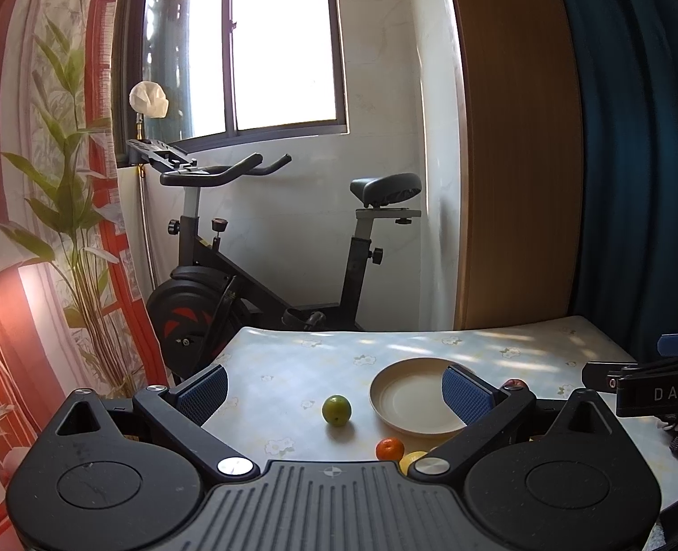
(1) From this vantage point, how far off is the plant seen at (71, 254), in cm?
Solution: 57.5 centimeters
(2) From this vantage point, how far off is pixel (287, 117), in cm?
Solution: 133.1 centimeters
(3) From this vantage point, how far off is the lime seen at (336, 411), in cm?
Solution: 47.2 centimeters
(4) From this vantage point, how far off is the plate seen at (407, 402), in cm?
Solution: 52.0 centimeters
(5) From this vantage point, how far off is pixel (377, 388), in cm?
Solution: 54.2 centimeters
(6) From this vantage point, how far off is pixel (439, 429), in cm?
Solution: 45.4 centimeters
